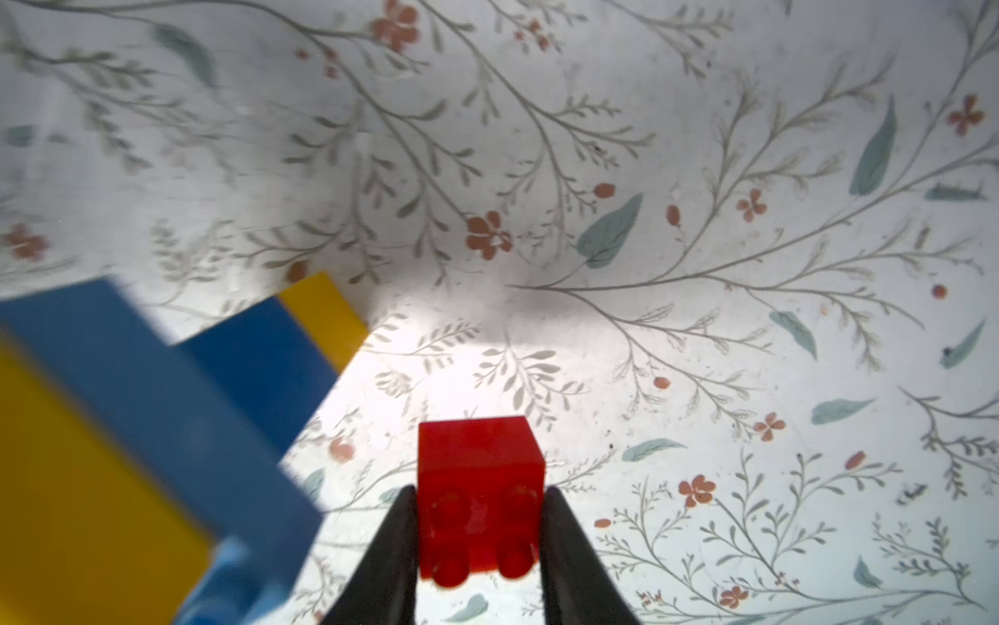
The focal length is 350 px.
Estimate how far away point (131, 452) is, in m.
0.07
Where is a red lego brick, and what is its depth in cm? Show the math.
Location: (480, 467)
Opposite edges: (417, 504), (541, 500)
Size in the image = √((541 - 417)² + (504 - 500)²) = 124 px
Physical size ≈ 3.0 cm
Distance = focal length · physical size / size in the image = 350 · 3.0 / 124 = 8.5 cm
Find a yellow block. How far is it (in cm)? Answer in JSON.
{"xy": [314, 300], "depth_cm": 13.3}
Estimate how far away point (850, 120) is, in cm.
13.9
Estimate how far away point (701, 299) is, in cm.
15.5
